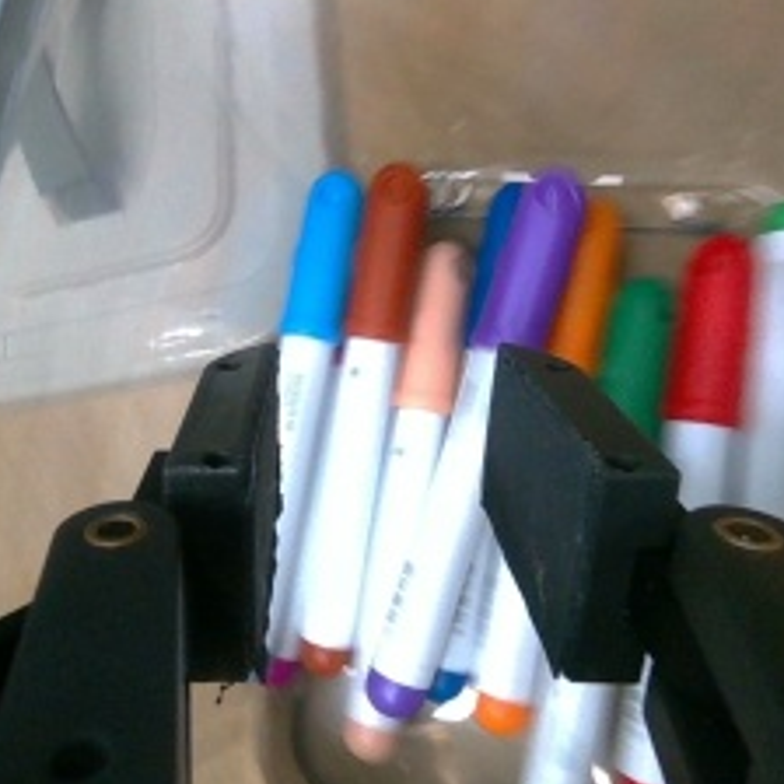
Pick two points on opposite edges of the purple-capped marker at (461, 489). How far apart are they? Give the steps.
Physical size ≈ 13.9 cm
Endpoints: (390, 716), (562, 172)
Size in pixels = sqrt((562 - 390)^2 + (716 - 172)^2) = 571 px
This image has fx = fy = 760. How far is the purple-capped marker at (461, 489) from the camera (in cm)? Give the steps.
Depth = focal length * physical size / size in pixels = 760 * 13.9 / 571 = 18.5 cm
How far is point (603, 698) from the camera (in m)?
0.174
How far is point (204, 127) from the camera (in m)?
0.255
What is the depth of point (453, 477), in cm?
19.1
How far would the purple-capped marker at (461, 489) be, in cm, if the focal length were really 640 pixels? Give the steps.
Depth = focal length * physical size / size in pixels = 640 * 13.9 / 571 = 15.6 cm
